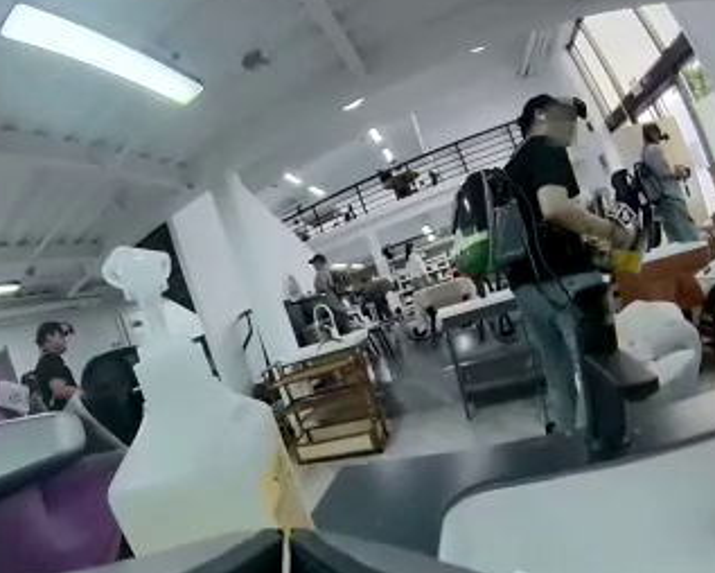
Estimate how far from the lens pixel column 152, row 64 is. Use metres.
1.55 m
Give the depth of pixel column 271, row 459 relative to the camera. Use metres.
0.14 m
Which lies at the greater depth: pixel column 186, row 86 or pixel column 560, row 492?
pixel column 186, row 86
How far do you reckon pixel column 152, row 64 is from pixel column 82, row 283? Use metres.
3.70 m
